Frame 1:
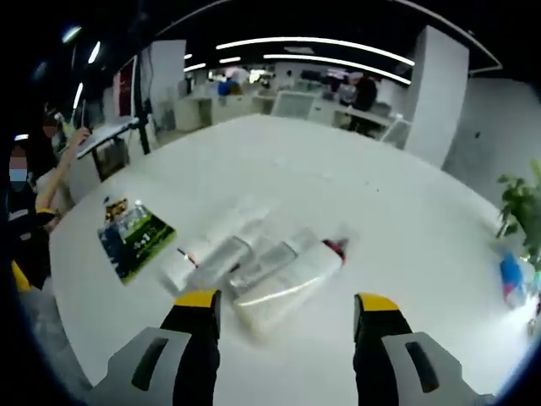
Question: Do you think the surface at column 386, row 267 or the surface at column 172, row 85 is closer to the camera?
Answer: surface at column 386, row 267

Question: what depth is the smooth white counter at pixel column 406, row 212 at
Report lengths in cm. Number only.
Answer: 33

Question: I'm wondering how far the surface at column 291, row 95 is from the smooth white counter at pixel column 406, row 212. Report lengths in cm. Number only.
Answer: 158

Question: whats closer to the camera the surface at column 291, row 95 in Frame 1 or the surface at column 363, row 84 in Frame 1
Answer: surface at column 291, row 95 in Frame 1

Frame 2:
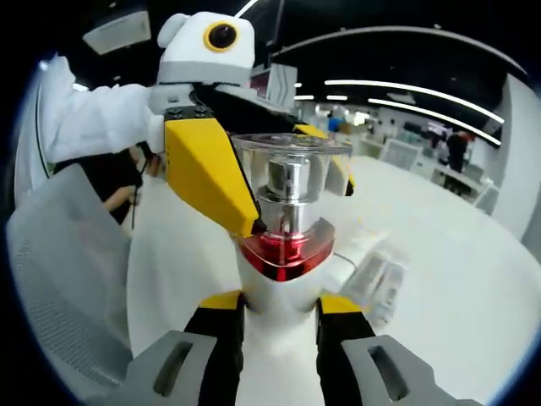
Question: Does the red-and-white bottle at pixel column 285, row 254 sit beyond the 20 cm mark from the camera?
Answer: No.

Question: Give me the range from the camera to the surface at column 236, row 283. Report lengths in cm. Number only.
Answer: 20

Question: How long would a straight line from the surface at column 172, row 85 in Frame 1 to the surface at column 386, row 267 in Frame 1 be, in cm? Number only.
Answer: 430

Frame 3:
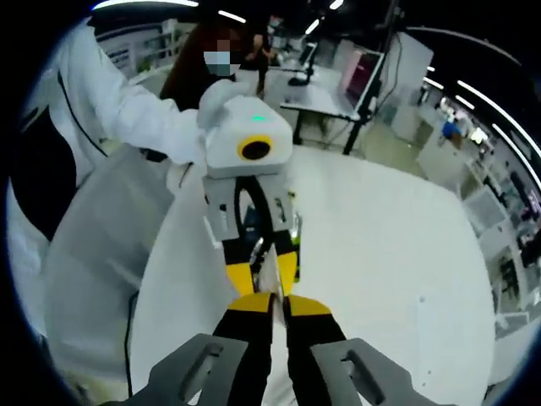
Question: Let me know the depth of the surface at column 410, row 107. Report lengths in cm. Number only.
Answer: 226

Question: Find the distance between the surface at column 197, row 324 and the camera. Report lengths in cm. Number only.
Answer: 23

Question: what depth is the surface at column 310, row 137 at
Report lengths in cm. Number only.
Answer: 178

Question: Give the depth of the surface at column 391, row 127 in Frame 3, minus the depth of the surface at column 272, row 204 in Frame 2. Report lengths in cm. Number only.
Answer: 279

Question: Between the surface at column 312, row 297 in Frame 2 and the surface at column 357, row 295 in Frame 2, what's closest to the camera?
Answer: surface at column 312, row 297 in Frame 2

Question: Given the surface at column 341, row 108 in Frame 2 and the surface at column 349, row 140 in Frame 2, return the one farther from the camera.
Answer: surface at column 341, row 108 in Frame 2

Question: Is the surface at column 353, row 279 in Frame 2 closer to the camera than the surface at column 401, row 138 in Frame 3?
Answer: Yes.

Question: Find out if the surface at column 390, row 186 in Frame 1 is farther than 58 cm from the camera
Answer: No.

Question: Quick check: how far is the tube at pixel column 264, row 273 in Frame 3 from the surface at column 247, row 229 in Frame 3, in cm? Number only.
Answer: 21

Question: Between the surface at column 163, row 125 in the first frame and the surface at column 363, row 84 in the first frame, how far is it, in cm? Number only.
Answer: 420

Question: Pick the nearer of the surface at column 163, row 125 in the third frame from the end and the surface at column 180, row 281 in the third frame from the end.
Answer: surface at column 180, row 281 in the third frame from the end

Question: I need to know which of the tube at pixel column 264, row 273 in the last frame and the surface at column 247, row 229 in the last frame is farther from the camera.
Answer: surface at column 247, row 229 in the last frame

